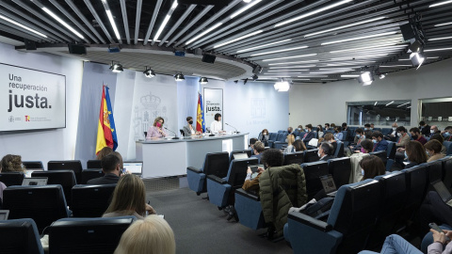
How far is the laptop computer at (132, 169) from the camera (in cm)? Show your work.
Edge pixels: (123, 168), (142, 168)
Physical size ~ 29.8 cm
Size in pixels = 142 - 123 = 19 px
Focal length ~ 280 px
Depth = focal length * physical size / size in pixels = 280 * 29.8 / 19 = 439.2 cm
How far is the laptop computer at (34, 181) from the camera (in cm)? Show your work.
Edge pixels: (22, 181), (47, 181)
Physical size ~ 27.5 cm
Size in pixels = 47 - 22 = 25 px
Depth = focal length * physical size / size in pixels = 280 * 27.5 / 25 = 308.0 cm
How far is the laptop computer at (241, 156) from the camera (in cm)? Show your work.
Edge pixels: (233, 156), (247, 155)
Physical size ~ 27.4 cm
Size in pixels = sqrt((247 - 233)**2 + (156 - 155)**2) = 14 px
Depth = focal length * physical size / size in pixels = 280 * 27.4 / 14 = 548.0 cm
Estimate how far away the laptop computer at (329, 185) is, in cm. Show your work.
Edge pixels: (325, 175), (331, 193)
Physical size ~ 23.3 cm
Size in pixels = sqrt((331 - 325)**2 + (193 - 175)**2) = 19 px
Depth = focal length * physical size / size in pixels = 280 * 23.3 / 19 = 343.4 cm
